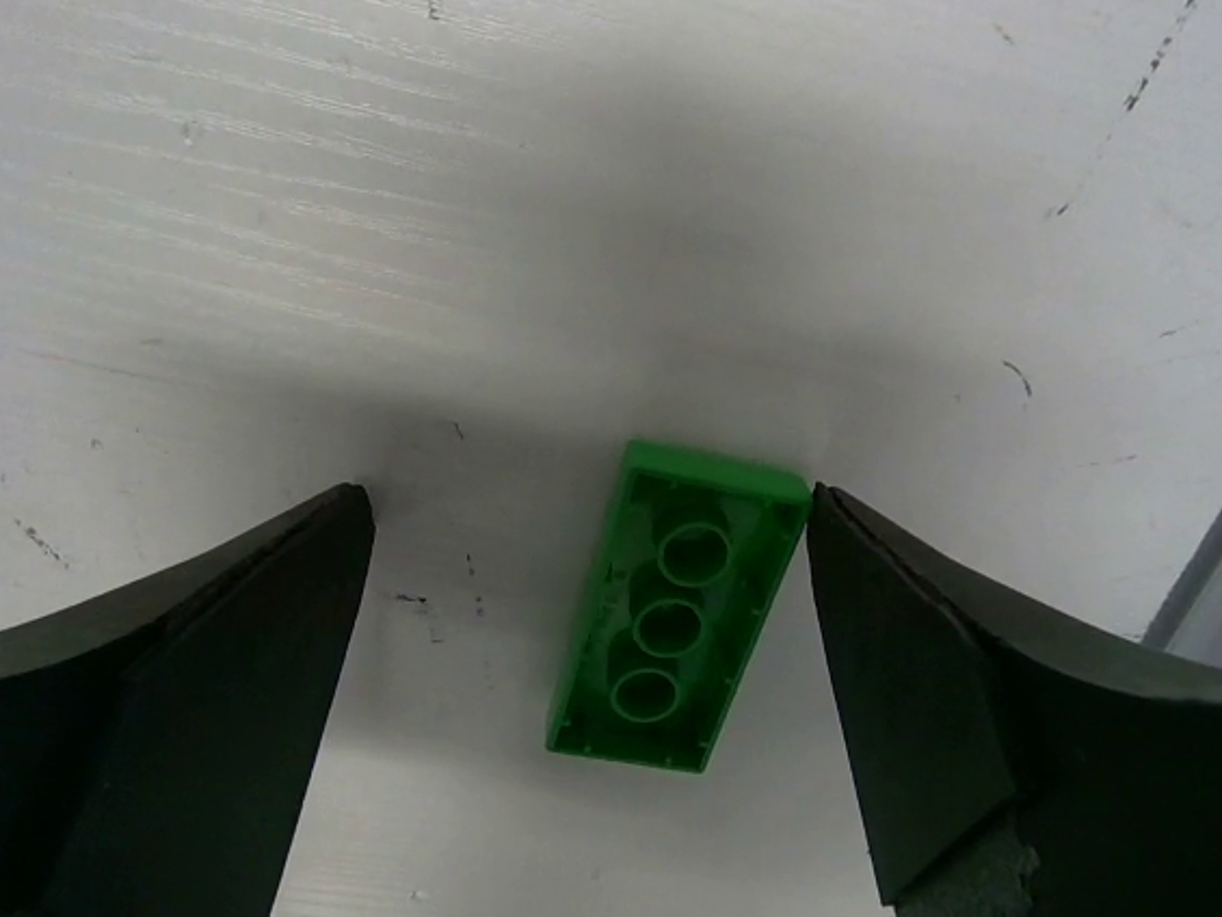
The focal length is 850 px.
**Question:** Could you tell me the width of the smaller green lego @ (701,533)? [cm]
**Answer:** ~3.1 centimetres

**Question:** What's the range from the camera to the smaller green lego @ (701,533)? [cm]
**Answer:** ~14.6 centimetres

